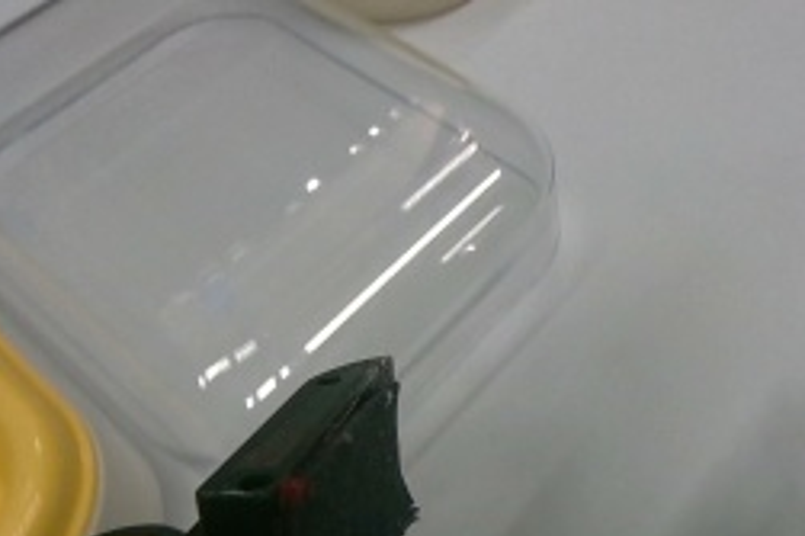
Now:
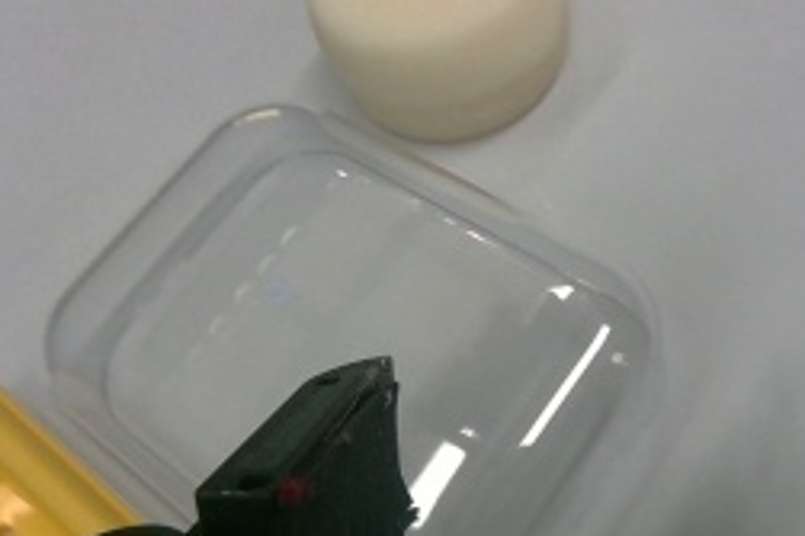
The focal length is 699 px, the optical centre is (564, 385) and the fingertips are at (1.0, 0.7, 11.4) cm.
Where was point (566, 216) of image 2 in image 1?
[497, 82]
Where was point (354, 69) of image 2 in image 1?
out of view
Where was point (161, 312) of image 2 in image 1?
[41, 141]
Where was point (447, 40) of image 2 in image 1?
out of view
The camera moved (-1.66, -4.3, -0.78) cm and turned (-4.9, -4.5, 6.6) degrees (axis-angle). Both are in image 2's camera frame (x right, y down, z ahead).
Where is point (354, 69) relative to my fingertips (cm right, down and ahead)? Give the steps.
Match in image 1: out of view, so can't triangulate
Depth ~ 16.8 cm
Right of the camera = (x - centre x) * depth / focal length = (354 - 564) * 16.8 / 699 = -5.0 cm
Down from the camera = (y - centre y) * depth / focal length = (69 - 385) * 16.8 / 699 = -7.6 cm
Offset = (right, down, depth) - fingertips = (-5.0, -7.6, 16.8) - (1.0, 0.7, 11.4) = (-6.0, -8.3, 5.4) cm
If I closed now, would that point be between the fingertips? no
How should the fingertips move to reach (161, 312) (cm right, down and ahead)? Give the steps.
Match in image 1: (41, 141)
Lens distortion: small
Without the rotation = (41, 141) rotated by (4.9, 4.5, -6.6) degrees = (82, 146)
Disparity in y = 146 - 312 = -166 px
Pixels from centre = 146 - 385 = -239 px
Depth = (focal length * move down - pixels from centre * move ahead) / disparity = (699 * (-4.3) - (-239) * (-0.78)) / (-166) = (-3005.7 - 186.42) / (-166) = -3192.12 / (-166) = 19.2 cm
Right of the camera = (x - centre x) * depth / focal length = (161 - 564) * 19.2 / 699 = -11.1 cm
Down from the camera = (y - centre y) * depth / focal length = (312 - 385) * 19.2 / 699 = -2.0 cm
Offset = (right, down, depth) - fingertips = (-11.1, -2.0, 19.2) - (1.0, 0.7, 11.4) = (-12.1, -2.7, 7.8) cm
If I closed now, would that point be between the fingertips? no
